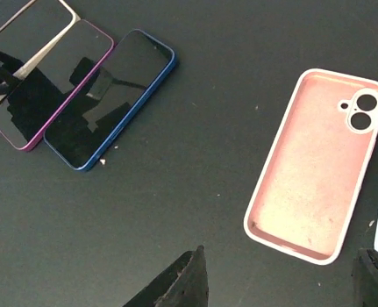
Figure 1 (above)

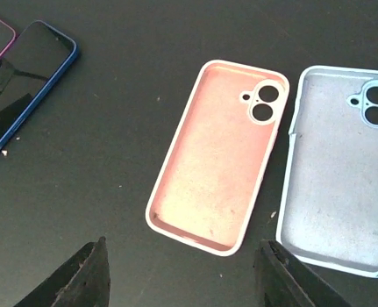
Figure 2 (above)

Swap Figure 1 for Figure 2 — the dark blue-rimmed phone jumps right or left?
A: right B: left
B

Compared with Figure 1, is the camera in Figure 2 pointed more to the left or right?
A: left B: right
B

